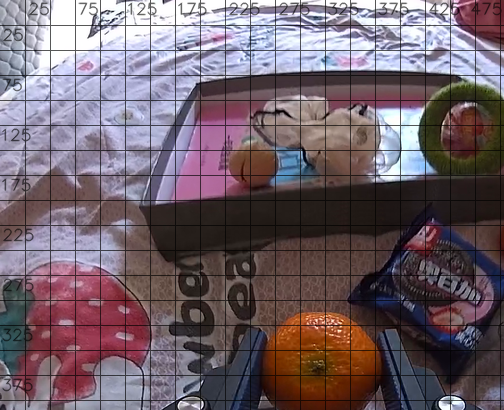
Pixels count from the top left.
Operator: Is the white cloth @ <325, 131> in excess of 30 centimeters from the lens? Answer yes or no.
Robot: No
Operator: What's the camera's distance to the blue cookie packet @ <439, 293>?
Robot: Approx. 13 centimeters
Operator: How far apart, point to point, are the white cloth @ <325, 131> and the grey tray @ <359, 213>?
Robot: Approx. 5 centimeters
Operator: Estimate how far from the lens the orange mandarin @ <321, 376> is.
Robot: Approx. 9 centimeters
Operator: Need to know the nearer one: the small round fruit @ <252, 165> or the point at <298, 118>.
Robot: The point at <298, 118>
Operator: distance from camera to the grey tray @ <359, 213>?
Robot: Approx. 18 centimeters
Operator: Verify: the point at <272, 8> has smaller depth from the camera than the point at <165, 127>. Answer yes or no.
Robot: No
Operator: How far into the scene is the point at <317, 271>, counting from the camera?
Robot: Approx. 17 centimeters
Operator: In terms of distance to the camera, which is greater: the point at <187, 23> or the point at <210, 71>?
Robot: The point at <187, 23>
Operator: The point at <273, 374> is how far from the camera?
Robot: Approx. 10 centimeters
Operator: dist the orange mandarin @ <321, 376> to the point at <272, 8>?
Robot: Approx. 94 centimeters
